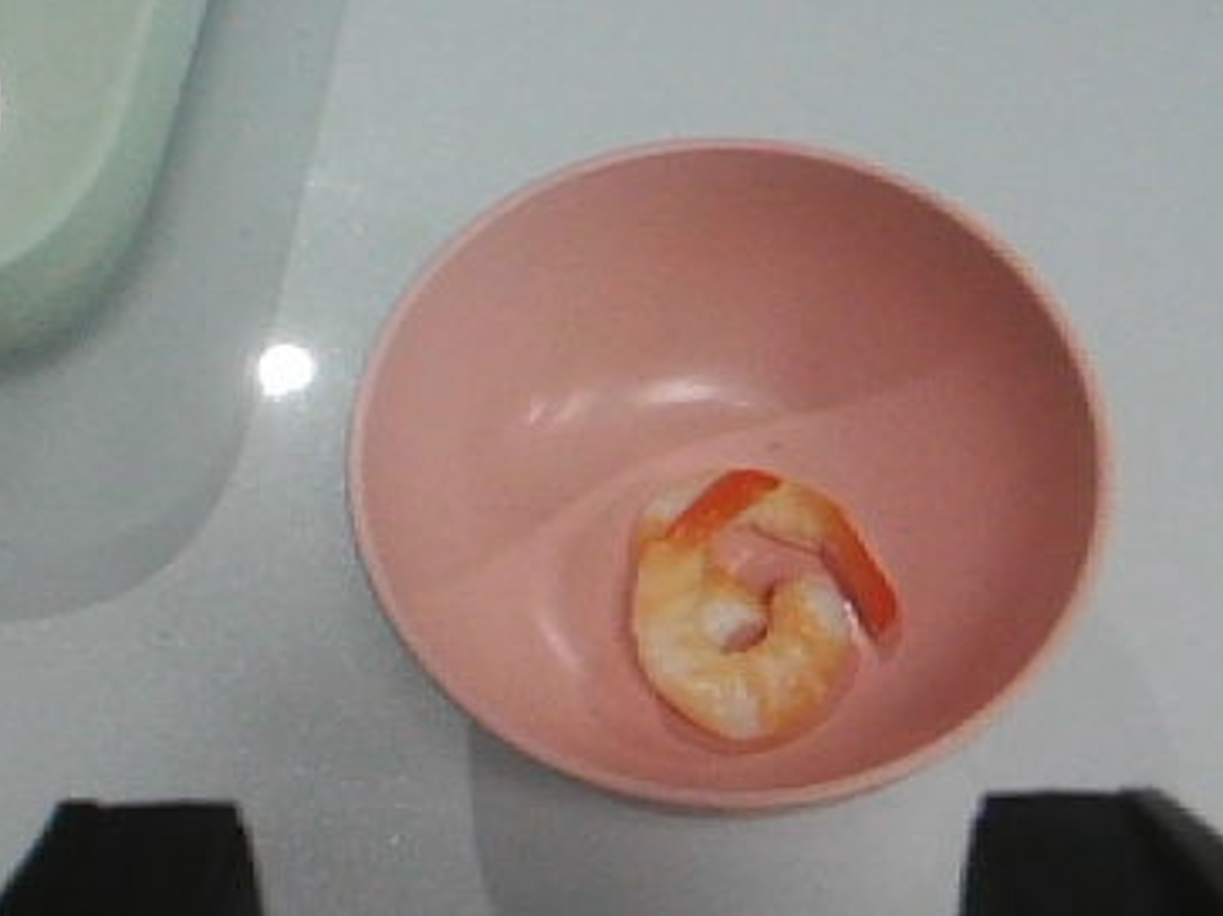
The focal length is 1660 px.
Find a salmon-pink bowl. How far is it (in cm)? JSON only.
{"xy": [687, 309], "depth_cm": 34.1}
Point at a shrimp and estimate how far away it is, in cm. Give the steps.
Position in the image: (755, 664)
Endpoints: (643, 518), (846, 676)
Apparent span = √((846 − 643)² + (676 − 518)²) = 257 px
True span ≈ 5.1 cm
Depth = focal length × true span / apparent span = 1660 × 5.1 / 257 = 32.9 cm
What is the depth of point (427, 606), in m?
0.30
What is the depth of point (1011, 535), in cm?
30.6
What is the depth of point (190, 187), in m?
0.40
